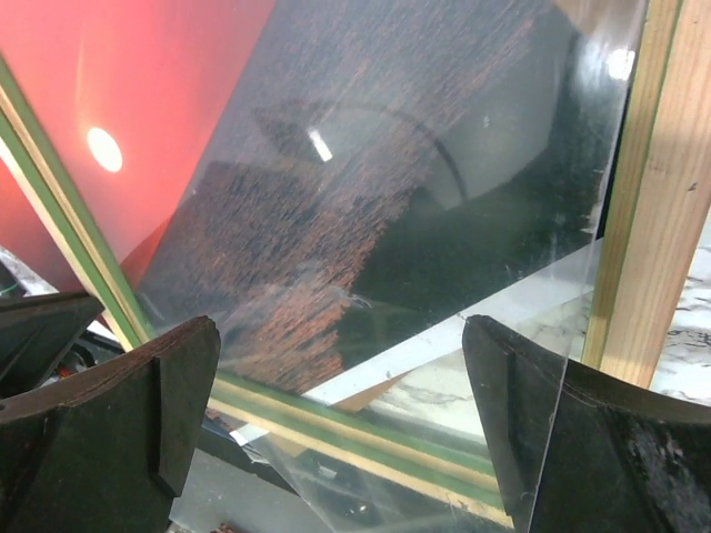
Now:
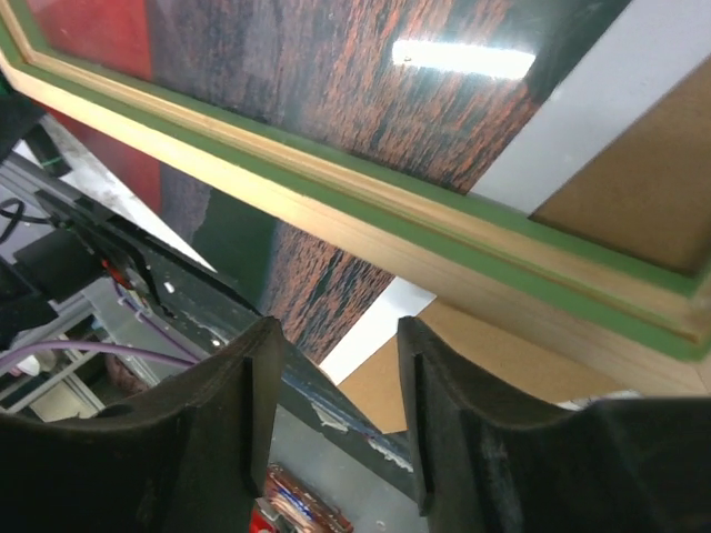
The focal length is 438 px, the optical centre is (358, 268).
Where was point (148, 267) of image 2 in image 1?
[96, 361]
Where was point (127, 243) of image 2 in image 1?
[76, 345]
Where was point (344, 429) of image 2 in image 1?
[268, 462]
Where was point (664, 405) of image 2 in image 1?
on the gripper
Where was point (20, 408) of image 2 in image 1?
out of view
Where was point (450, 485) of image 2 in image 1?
on the gripper
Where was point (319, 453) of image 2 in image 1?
[258, 495]
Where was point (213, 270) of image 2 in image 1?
hidden
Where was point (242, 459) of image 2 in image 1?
on the gripper
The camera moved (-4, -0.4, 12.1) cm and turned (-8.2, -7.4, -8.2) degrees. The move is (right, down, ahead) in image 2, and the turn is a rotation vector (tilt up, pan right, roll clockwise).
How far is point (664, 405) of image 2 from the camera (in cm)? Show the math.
Match in image 1: it moves with the camera, so can't triangulate
Depth by eye ≈ 3.3 cm
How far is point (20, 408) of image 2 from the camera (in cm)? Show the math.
Match in image 1: out of view, so can't triangulate
Depth by eye ≈ 227.4 cm
